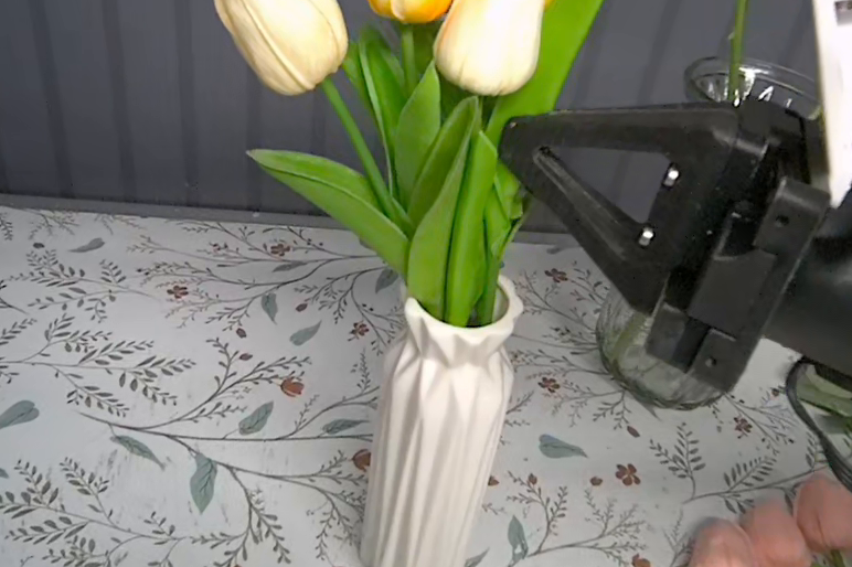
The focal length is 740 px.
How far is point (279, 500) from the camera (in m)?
0.438
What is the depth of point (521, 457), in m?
0.484
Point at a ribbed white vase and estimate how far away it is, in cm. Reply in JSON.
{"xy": [447, 367], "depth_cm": 31.3}
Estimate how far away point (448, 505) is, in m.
0.351
